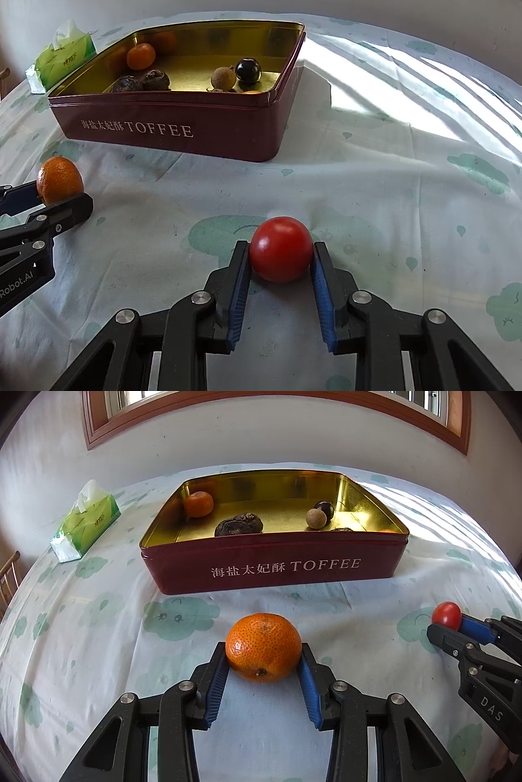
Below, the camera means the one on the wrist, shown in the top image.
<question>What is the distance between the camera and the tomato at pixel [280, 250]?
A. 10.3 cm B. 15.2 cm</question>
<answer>A.</answer>
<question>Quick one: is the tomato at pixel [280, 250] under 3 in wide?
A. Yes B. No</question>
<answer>A.</answer>
